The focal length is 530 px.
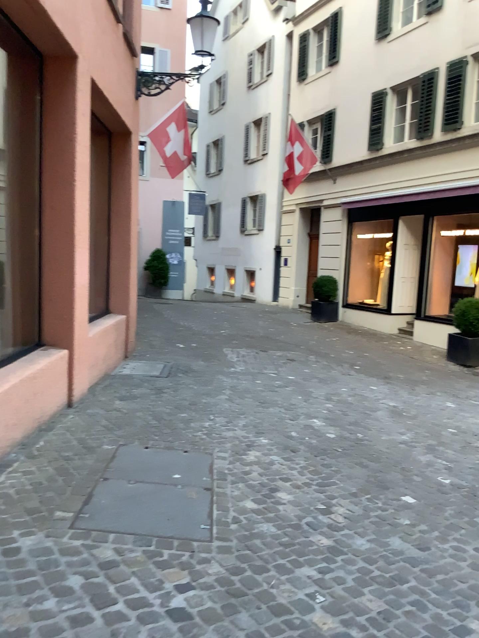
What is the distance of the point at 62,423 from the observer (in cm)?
430

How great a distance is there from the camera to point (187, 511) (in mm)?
2982

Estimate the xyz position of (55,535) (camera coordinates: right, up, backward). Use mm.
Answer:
(-874, -1067, -2533)

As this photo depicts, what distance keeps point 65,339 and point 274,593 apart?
10.5 ft

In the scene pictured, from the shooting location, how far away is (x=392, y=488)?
3705 millimetres

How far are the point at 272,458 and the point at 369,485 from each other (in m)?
0.75

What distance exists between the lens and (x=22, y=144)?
466 cm

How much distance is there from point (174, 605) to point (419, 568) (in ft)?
4.23

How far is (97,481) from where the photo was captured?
324 cm

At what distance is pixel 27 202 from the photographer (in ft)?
15.6

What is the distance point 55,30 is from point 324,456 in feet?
12.9

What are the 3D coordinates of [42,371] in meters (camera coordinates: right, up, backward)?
(-1.55, -0.47, -4.20)

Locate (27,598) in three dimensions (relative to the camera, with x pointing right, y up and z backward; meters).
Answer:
(-0.81, -1.10, -2.04)

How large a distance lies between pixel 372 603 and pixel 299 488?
1229mm

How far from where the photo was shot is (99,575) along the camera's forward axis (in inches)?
88.9

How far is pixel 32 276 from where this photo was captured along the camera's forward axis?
4.84 meters

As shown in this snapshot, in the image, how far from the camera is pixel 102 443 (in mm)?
3936
